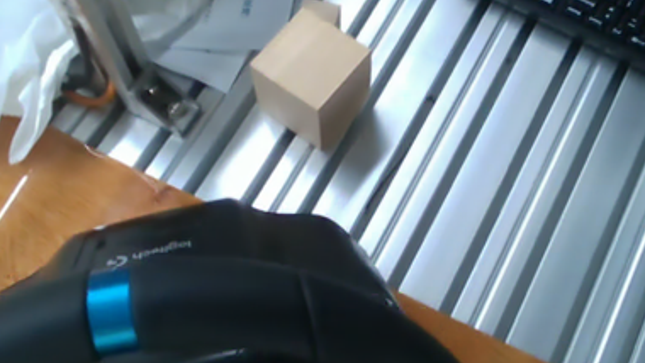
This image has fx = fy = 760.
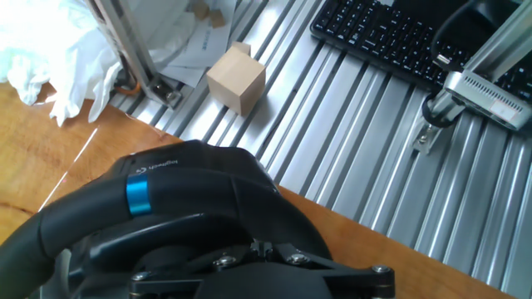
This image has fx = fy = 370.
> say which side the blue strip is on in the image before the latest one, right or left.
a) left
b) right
a
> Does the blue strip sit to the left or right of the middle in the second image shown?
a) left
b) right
a
